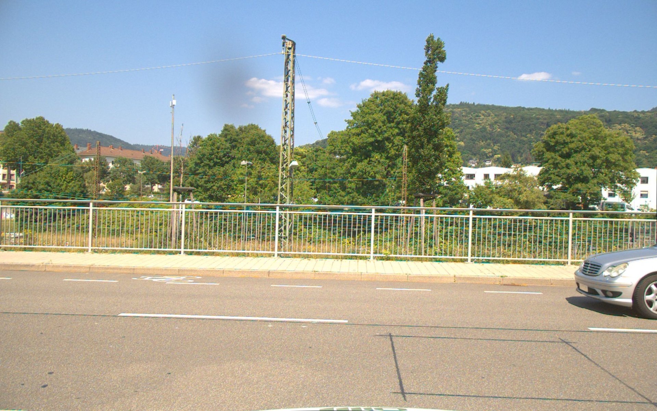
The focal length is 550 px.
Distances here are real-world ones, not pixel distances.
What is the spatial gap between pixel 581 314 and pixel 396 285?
361 centimetres

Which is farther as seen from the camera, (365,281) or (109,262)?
(109,262)

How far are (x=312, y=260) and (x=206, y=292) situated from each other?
435 centimetres

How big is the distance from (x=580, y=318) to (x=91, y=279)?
28.9ft

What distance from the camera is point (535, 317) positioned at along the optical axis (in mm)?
7522

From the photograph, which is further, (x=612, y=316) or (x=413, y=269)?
(x=413, y=269)

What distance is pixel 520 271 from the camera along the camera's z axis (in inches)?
486

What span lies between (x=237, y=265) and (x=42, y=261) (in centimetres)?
457

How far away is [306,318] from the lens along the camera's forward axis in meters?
7.45

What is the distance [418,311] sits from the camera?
7831mm

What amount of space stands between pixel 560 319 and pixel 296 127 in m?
23.1

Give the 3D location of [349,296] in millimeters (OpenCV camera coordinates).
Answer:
(265, 1501, 9217)

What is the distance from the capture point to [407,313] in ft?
25.2

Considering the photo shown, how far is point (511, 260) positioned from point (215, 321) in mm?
9138

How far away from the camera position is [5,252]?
14.4 m

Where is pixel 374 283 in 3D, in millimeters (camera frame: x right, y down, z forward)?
(800, 1542, 11003)

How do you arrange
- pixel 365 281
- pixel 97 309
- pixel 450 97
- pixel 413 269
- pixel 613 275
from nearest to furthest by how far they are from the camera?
pixel 97 309 → pixel 613 275 → pixel 365 281 → pixel 413 269 → pixel 450 97

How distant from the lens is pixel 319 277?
1192 cm

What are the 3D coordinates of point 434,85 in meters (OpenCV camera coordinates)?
(2.77, -3.06, 15.20)

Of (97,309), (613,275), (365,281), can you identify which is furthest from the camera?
(365,281)

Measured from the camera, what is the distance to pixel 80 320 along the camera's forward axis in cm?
703

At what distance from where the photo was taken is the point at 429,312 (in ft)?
25.7

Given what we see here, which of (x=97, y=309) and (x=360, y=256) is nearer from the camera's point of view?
(x=97, y=309)
